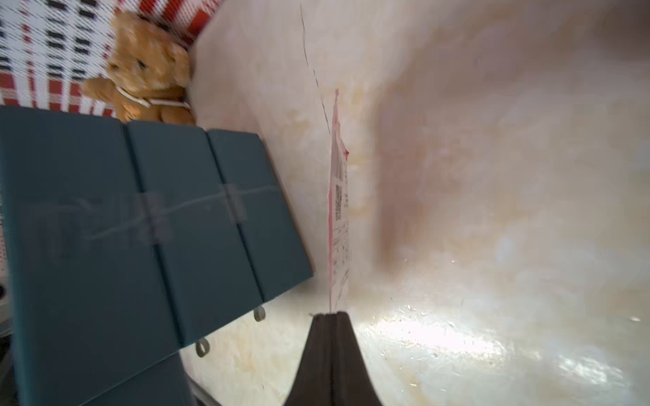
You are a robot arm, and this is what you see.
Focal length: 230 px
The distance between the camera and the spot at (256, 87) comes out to 339 millimeters.
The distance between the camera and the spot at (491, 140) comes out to 171 millimeters.
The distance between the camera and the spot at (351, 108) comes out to 242 millimeters.
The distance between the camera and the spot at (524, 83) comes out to 156 millimeters.
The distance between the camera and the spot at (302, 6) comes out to 273 millimeters.
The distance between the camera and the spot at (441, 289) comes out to 203 millimeters.
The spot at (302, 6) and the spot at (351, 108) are 139 millimeters apart.
